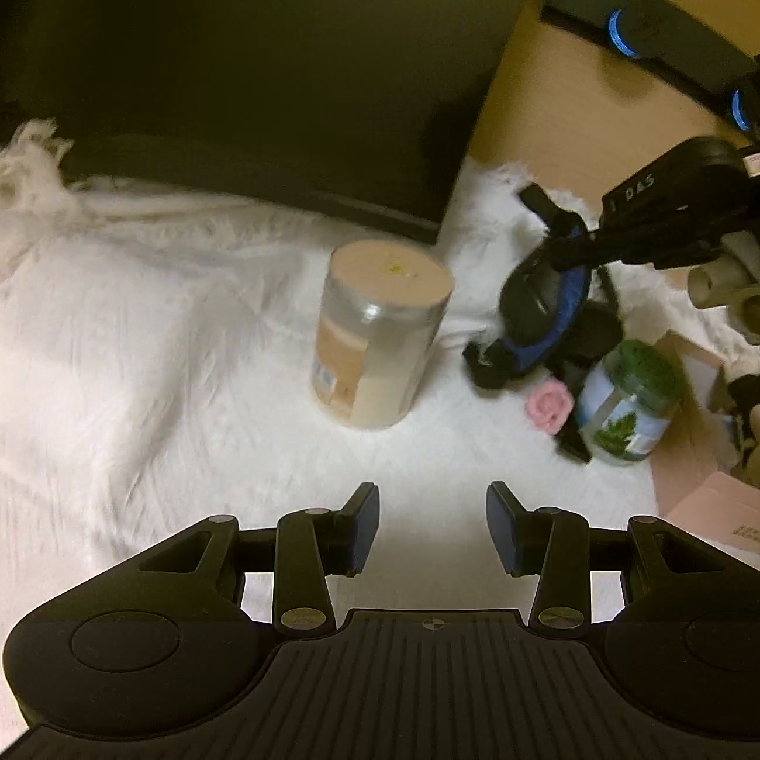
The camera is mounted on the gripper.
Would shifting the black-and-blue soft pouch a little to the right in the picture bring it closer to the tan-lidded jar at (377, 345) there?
No
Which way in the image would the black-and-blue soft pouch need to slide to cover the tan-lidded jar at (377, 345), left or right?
Left
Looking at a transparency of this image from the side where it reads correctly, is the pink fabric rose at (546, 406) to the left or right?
Right
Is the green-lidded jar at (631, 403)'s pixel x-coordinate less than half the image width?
No
